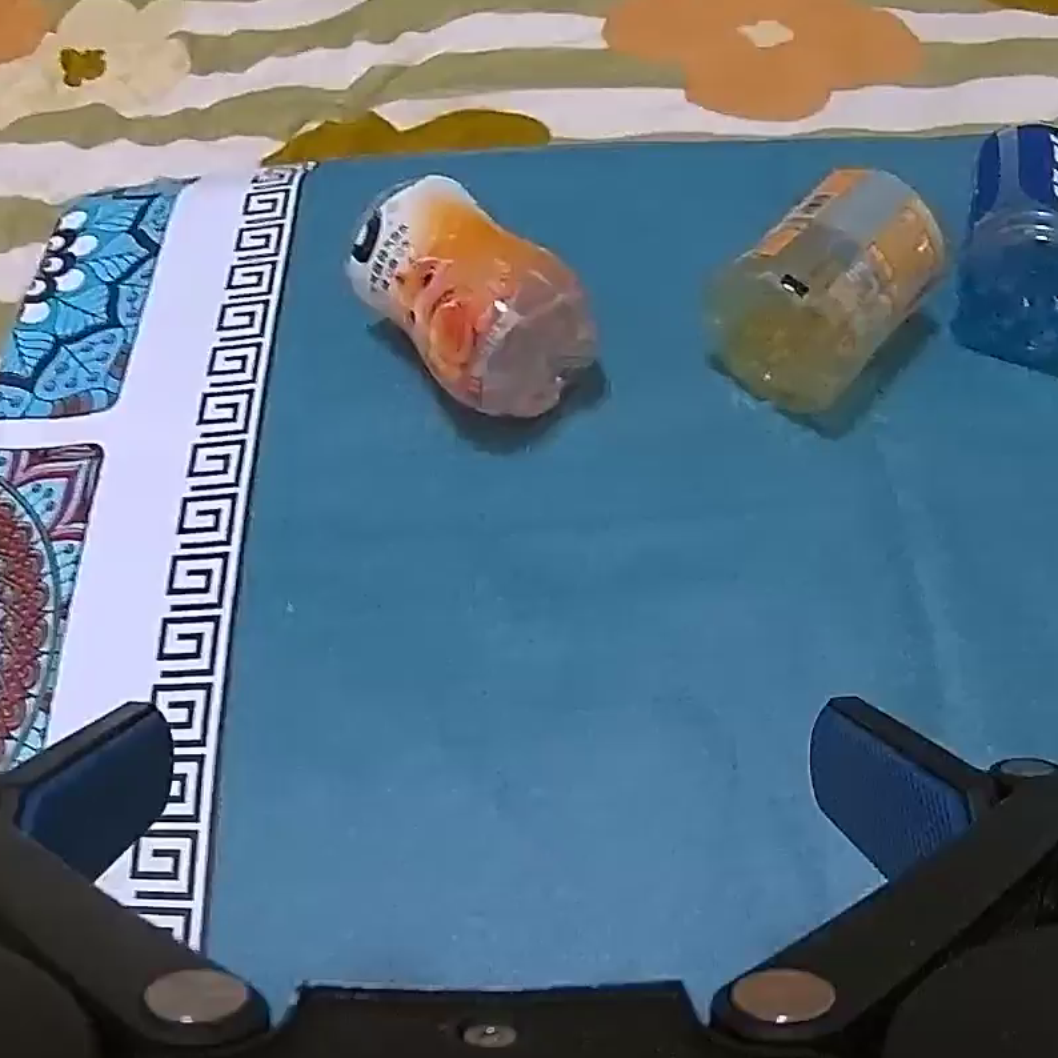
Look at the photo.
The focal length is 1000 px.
- In Hebrew reading order, which of the orange cup near [477, 305] or the yellow cup near [830, 287] would be read first?
- the yellow cup
- To tow the blue cup near [1037, 247] further from the centre of the photo, which side of it should the rope be tied to, left or right?
- right
- A bar sliding in from the right side of the image would reach which one last, the orange cup near [477, 305] or the yellow cup near [830, 287]?
- the orange cup
- Which direction, left or right, would you tug the blue cup near [1037, 247] to get it nearer the middle of the image?
- left
